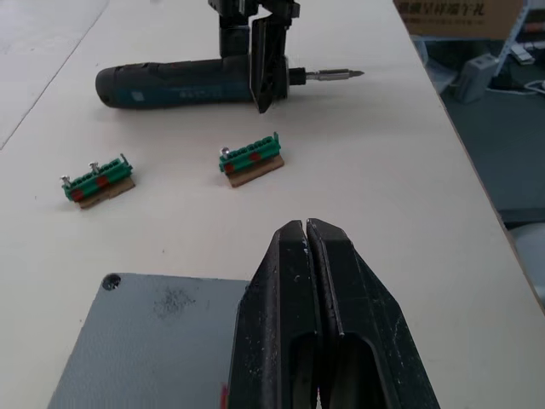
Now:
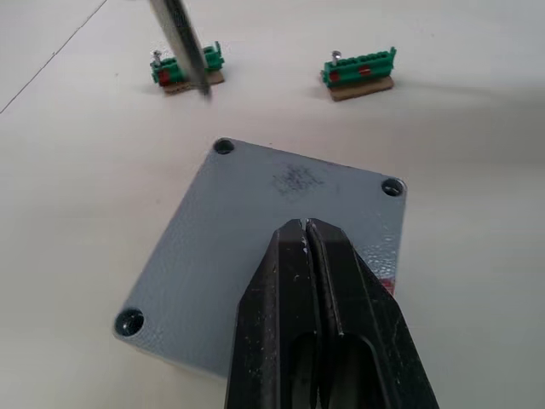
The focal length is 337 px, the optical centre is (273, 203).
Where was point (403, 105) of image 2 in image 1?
[294, 179]
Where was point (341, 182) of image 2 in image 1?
[211, 296]
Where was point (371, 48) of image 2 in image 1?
[263, 129]
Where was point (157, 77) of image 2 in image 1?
[71, 196]
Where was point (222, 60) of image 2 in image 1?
[130, 167]
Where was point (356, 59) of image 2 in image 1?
[245, 148]
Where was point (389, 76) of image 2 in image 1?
[279, 154]
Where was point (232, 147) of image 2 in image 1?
[118, 281]
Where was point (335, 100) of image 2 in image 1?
[233, 186]
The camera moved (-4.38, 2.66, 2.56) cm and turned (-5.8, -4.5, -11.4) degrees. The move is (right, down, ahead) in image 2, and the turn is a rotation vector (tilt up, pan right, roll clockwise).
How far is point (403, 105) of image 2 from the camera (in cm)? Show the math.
Match in image 1: (294, 179)
Lens distortion: small
Without the rotation = (294, 179) rotated by (5.8, 4.5, 11.4) degrees = (329, 152)
Disparity in x = 329 - 403 = -74 px
Pixels from centre = 329 - 273 = 56 px
Depth = (focal length * move right - pixels from centre * move ahead) / disparity = (337 * (-4.38) - 56 * 2.56) / (-74) = (-1476.06 - 143.36) / (-74) = -1619.42 / (-74) = 21.9 cm
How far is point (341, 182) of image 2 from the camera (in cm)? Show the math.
Match in image 1: (211, 296)
Lens distortion: small
Without the rotation = (211, 296) rotated by (5.8, 4.5, 11.4) degrees = (226, 248)
Disparity in x = 226 - 341 = -115 px
Pixels from centre = 226 - 273 = -47 px
Depth = (focal length * move right - pixels from centre * move ahead) / disparity = (337 * (-4.38) - (-47) * 2.56) / (-115) = (-1476.06 - (-120.32)) / (-115) = -1355.74 / (-115) = 11.8 cm
